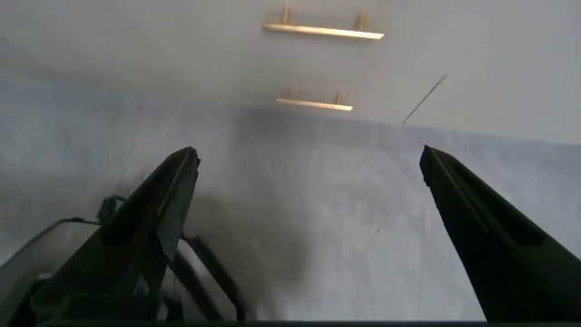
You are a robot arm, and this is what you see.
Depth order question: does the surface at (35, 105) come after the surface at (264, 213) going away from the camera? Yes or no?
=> yes
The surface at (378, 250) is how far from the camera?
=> 69.5 cm
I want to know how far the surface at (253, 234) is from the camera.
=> 73.0 cm
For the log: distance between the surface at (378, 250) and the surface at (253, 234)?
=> 30.0 cm
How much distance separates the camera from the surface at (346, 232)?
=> 71.0 cm
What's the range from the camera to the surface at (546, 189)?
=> 70.7 cm
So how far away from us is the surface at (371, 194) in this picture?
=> 72.4 cm
